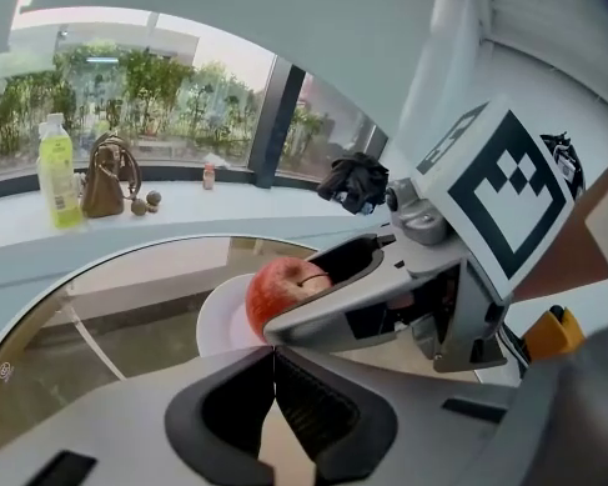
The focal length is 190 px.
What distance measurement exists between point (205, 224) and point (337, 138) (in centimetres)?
115.1

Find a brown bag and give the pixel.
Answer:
(104, 178)

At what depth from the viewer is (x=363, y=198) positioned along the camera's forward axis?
3.695 feet

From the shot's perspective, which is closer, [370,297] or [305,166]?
[370,297]

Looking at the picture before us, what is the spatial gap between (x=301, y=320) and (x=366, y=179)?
50.02 inches

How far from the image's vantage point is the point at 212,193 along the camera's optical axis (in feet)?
2.093

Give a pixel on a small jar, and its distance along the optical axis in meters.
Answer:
(209, 170), 0.624 meters

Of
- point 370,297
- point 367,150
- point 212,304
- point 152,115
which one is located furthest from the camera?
point 367,150

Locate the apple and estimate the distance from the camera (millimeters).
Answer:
(277, 292), 136 millimeters

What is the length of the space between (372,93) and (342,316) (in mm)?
1316

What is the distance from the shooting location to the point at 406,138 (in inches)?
53.08

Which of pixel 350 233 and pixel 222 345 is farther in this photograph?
pixel 350 233

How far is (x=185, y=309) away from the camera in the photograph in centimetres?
16.9

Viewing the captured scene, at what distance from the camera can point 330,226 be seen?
97.8cm

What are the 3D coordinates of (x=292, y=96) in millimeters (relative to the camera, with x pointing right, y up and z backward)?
(-31, 635, -714)

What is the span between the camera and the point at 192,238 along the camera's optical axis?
0.275 meters

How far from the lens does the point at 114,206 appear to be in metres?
0.320

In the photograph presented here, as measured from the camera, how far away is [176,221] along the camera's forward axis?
41.3 cm

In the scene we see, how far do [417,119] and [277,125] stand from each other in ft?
3.952

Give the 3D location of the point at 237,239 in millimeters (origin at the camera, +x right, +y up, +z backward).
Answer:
(-118, 8, -324)

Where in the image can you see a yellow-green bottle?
[56,175]
